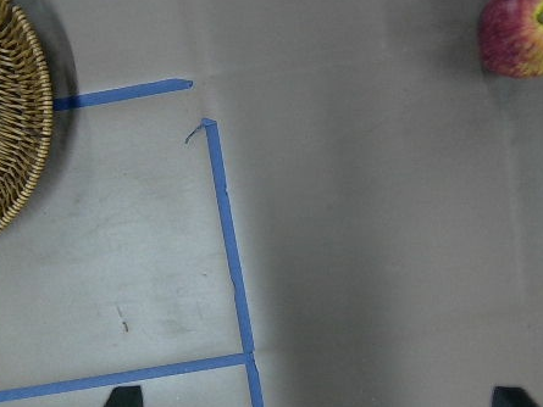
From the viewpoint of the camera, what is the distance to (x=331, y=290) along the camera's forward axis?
477 mm

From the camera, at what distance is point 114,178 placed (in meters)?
0.465

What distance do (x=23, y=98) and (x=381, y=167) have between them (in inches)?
11.43

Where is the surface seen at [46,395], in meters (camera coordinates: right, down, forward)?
(-0.194, 0.166, 0.487)

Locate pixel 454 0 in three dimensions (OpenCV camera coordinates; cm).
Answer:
(14.3, -15.9, 45.1)

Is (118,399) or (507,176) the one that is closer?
(118,399)

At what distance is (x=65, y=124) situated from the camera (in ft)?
1.509

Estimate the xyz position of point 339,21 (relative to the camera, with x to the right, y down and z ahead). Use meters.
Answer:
(0.054, -0.143, 0.452)

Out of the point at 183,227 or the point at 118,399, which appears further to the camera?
the point at 183,227

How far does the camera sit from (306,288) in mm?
477

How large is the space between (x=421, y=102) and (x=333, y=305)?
0.593 ft

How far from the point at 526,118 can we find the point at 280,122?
198 millimetres

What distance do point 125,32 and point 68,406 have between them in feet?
1.048

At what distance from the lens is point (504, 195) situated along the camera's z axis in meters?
0.469

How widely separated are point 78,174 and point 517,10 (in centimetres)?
35.1

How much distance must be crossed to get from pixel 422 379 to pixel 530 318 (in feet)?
0.343

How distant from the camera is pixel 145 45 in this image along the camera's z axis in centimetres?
45.3

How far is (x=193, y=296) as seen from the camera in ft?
1.565

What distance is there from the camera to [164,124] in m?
0.461

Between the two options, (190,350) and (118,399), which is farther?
(190,350)

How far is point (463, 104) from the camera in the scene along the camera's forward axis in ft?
1.510
